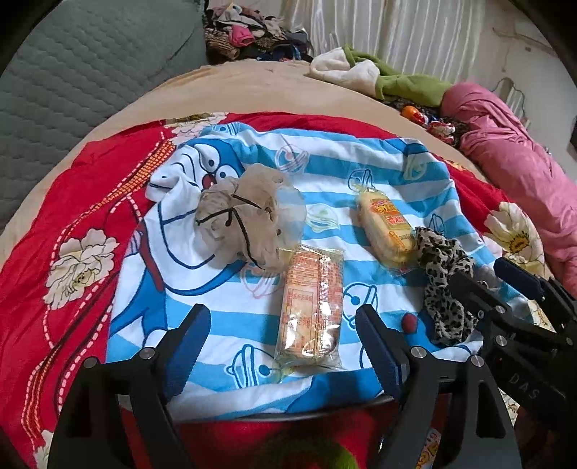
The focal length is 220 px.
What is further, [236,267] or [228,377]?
[236,267]

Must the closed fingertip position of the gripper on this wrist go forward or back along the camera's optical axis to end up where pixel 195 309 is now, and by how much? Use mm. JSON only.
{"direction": "back", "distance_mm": 32}

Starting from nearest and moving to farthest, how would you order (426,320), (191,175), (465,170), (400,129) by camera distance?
(426,320)
(191,175)
(465,170)
(400,129)

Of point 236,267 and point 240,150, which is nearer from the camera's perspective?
point 236,267

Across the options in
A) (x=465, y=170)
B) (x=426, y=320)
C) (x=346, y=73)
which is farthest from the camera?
(x=346, y=73)

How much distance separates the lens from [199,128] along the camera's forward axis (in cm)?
30.4

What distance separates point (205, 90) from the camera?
500 mm

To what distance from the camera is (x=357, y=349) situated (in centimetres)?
14.2

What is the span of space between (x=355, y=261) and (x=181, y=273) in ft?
0.46

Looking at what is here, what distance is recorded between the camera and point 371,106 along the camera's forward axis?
53.7cm

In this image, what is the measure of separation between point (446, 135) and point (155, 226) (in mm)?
712

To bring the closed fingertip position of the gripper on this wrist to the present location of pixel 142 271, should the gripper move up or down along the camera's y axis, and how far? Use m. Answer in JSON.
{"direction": "up", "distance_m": 0.019}

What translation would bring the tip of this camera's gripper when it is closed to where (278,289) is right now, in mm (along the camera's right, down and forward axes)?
(-4, -4, 35)

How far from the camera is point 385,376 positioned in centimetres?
7.2

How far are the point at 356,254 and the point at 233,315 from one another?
0.11 metres

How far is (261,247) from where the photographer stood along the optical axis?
15.5 centimetres

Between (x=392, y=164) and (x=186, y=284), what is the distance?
250 mm

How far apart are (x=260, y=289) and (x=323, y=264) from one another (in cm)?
5.0

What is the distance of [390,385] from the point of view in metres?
0.07

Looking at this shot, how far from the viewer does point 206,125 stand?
0.32 m

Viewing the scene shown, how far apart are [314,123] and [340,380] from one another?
12.58 inches

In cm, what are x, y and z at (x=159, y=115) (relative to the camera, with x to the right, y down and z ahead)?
(-27.4, -28.7, 36.8)

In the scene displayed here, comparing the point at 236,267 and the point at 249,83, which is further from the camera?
the point at 249,83

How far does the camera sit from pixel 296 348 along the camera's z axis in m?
0.12

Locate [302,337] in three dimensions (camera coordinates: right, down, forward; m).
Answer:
(0.010, 0.051, 0.120)

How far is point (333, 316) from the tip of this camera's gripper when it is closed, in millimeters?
31

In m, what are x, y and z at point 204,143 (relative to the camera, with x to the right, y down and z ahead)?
(-0.083, -0.107, 0.201)
